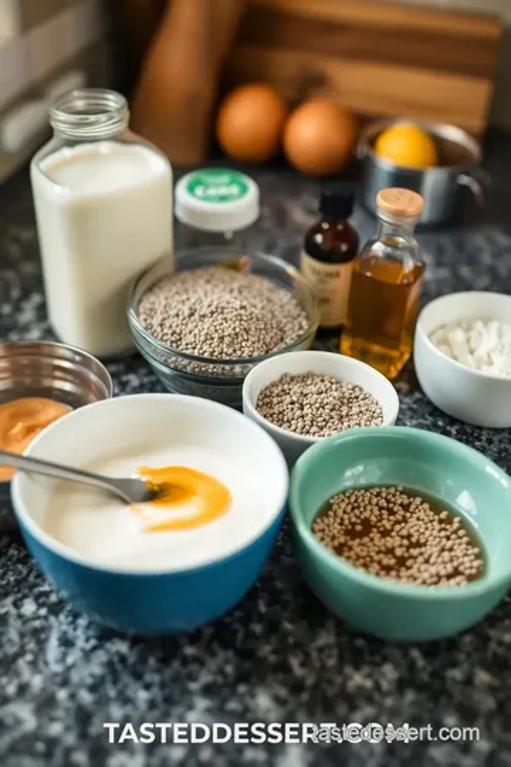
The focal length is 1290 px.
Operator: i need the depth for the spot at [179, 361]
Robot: 74.1cm
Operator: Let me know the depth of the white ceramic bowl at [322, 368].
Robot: 75.0cm
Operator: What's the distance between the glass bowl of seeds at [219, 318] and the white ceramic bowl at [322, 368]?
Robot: 6.8cm
